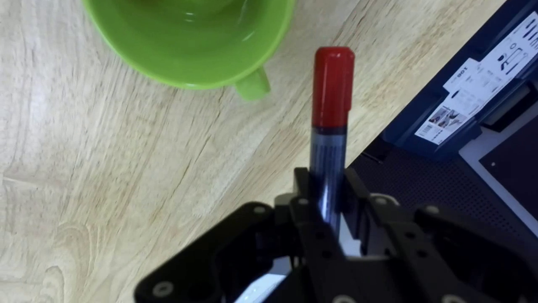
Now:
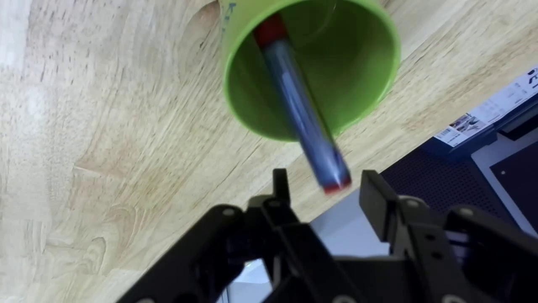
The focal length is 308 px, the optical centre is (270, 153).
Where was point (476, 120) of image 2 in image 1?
[455, 113]
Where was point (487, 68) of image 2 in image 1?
[437, 27]
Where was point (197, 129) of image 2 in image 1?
[134, 121]
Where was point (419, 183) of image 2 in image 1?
[411, 188]
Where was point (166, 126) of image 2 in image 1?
[98, 119]
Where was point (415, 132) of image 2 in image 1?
[378, 110]
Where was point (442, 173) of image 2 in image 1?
[433, 175]
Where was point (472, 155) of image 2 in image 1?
[460, 151]
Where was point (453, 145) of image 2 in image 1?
[438, 143]
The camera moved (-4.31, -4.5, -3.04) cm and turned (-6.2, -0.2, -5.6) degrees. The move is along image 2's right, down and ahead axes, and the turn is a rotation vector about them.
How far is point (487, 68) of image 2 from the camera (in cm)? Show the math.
In image 1: (437, 27)
Lens distortion: small
With the camera's turn undone = (437, 27) rotated by (6.2, 0.2, 5.6) degrees = (460, 4)
Parallax in y = 4 − 68 = -64 px
Pixels from centre = 4 − 153 = -149 px
Depth = (focal length × move down − pixels from centre × move ahead) ÷ parallax = (308 × (-4.5) − (-149) × (-3.04)) ÷ (-64) = (-1386 − 452.96) ÷ (-64) = -1838.96 ÷ (-64) = 28.7 cm
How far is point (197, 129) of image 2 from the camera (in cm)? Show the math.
In image 1: (134, 121)
Lens distortion: small
With the camera's turn undone = (134, 121) rotated by (6.2, 0.2, 5.6) degrees = (138, 73)
Parallax in x = 138 − 197 = -59 px
Pixels from centre = 138 − 270 = -132 px
Depth = (focal length × move right − pixels from centre × move ahead) ÷ parallax = (308 × (-4.31) − (-132) × (-3.04)) ÷ (-59) = (-1327.48 − 401.28) ÷ (-59) = -1728.76 ÷ (-59) = 29.3 cm
